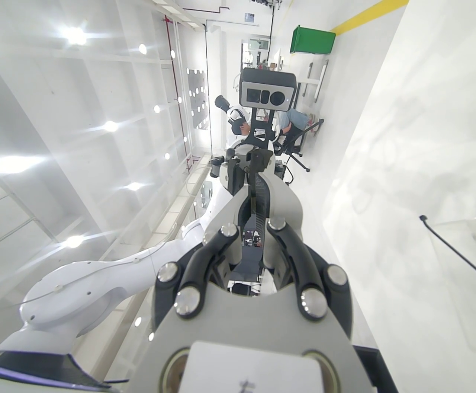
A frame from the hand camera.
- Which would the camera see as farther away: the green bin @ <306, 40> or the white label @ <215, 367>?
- The green bin.
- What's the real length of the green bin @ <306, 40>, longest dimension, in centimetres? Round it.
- Around 49cm.
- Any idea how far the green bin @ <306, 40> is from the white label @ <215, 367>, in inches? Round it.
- Around 104in.
